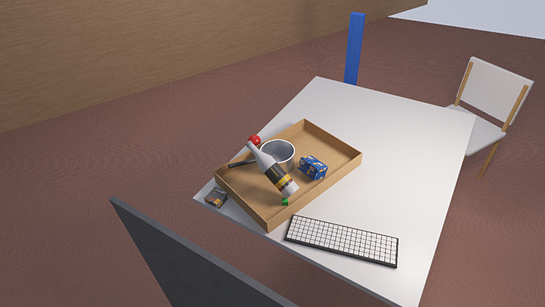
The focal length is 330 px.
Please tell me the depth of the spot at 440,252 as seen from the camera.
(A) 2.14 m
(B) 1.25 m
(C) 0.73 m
(A) 2.14 m
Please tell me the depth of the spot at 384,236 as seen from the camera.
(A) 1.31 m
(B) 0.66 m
(A) 1.31 m
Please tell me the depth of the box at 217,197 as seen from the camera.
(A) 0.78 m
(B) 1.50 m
(B) 1.50 m
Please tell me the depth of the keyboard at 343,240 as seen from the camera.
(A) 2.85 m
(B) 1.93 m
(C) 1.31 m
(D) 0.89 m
(C) 1.31 m
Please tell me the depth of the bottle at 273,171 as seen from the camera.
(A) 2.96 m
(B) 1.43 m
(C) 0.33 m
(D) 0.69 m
(B) 1.43 m
